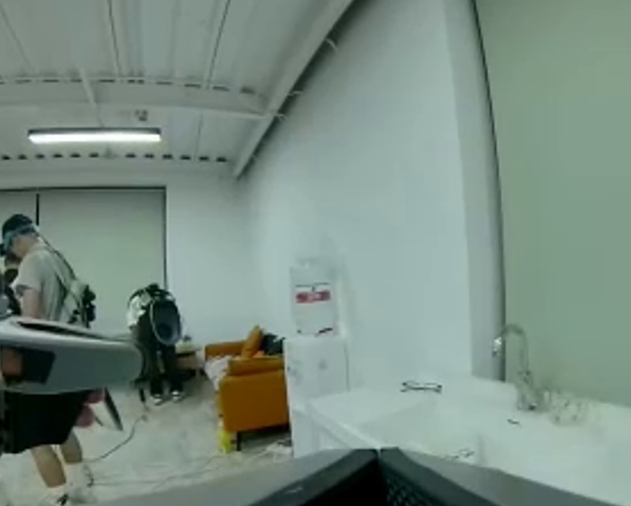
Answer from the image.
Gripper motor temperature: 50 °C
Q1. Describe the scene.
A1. This is a white-walled room with a sink and counter on the right and a water dispenser beside it. An orange sofa sits further back, and people are standing on the left. A long light is on the ceiling, and cables run across the floor.

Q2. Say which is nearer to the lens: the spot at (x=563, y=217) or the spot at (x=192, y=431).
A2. the spot at (x=563, y=217)

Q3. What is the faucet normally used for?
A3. Running water into the sink

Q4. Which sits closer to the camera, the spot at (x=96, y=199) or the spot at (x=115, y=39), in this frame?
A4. the spot at (x=115, y=39)

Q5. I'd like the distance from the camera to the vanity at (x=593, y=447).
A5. 0.55m

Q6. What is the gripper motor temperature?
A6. 50 °C

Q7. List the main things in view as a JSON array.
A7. ["people", "orange sofa", "water dispenser", "sink", "faucet", "ceiling light"]

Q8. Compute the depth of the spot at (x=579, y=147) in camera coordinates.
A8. 0.85m

